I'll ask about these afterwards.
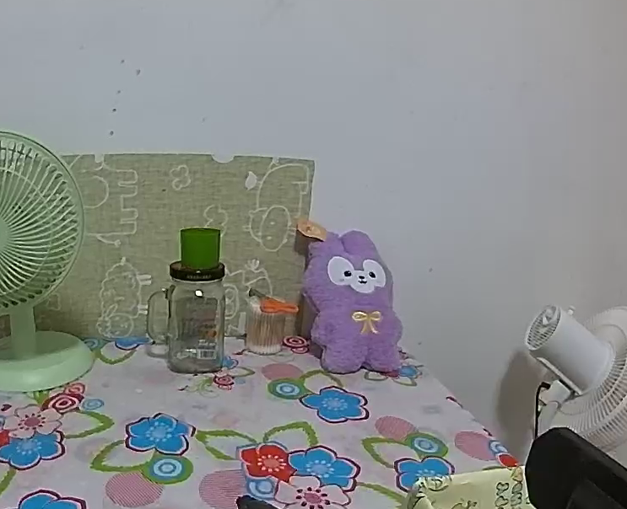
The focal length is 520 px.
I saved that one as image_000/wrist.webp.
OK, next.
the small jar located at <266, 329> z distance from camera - 74.7 cm.
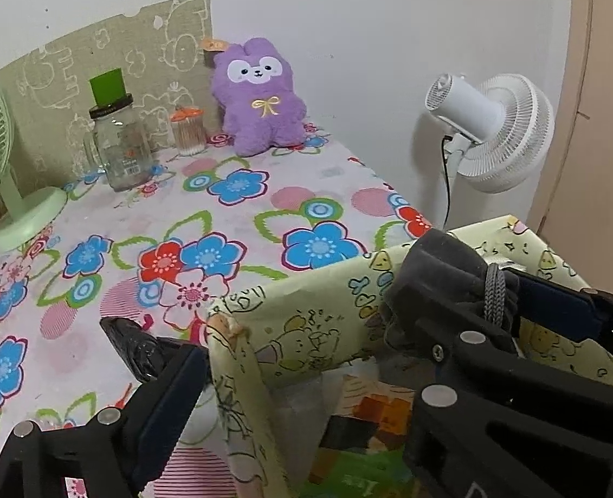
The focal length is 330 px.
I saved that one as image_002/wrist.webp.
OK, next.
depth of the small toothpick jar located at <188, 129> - 51.0 cm.
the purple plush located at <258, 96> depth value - 47.7 cm.
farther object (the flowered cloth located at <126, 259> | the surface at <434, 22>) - The surface at <434, 22>.
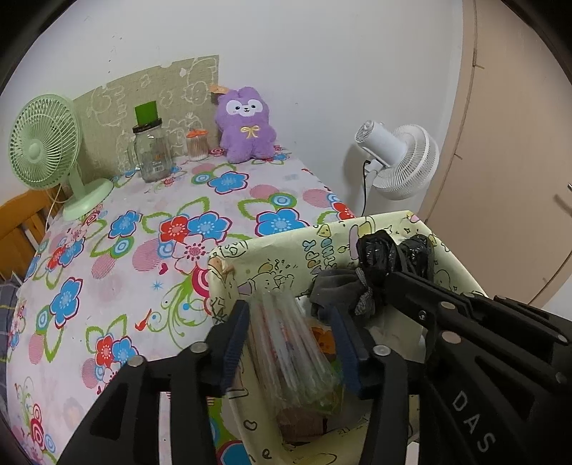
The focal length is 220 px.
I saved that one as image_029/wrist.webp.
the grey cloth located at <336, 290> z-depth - 15.6 cm.
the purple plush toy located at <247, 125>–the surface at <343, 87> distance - 38.1 cm.
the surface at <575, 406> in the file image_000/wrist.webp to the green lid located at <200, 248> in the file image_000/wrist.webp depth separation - 18.6 cm.
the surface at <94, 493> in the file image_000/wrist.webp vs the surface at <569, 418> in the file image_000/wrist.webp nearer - The surface at <94, 493> in the file image_000/wrist.webp.
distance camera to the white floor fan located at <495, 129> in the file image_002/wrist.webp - 58.0 cm.
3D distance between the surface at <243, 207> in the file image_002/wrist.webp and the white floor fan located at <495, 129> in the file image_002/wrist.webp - 53.8 cm.
